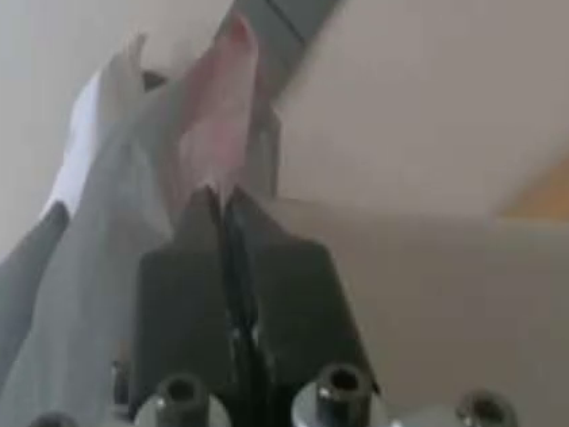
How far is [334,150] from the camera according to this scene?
761 mm

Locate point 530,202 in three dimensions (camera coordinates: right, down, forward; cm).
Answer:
(22.9, -0.8, 67.9)

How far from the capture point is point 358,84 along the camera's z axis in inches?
28.19

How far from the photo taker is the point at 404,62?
0.687 meters

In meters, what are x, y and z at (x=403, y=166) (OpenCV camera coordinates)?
(0.122, -0.037, 0.736)

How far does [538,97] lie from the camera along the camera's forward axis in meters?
0.654

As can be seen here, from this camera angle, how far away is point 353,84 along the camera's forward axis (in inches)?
28.32

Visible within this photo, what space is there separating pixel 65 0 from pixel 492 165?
51.3cm

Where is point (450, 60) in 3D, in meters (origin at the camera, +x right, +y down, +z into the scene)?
(0.155, -0.110, 0.670)

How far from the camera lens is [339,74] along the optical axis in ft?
2.360

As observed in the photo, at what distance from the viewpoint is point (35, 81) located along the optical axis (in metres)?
0.863

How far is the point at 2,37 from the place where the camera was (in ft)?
2.801

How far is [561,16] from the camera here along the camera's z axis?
618mm
